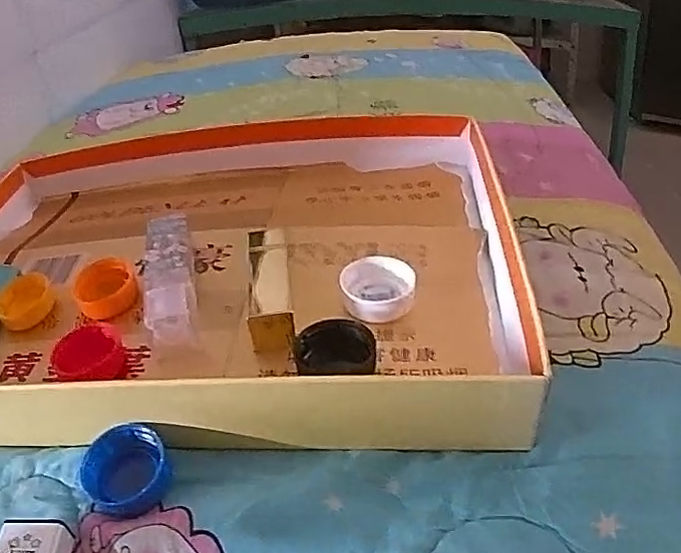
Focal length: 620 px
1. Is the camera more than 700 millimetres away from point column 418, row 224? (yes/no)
No.
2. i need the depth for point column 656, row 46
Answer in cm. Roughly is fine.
I'd estimate 176 centimetres.
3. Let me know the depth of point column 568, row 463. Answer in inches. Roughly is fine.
It's roughly 7 inches from the lens.
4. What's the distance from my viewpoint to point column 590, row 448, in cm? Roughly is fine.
That's 19 centimetres.
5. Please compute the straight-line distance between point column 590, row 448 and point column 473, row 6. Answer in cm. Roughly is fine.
Just about 97 centimetres.
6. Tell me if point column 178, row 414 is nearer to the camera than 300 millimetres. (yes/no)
Yes.
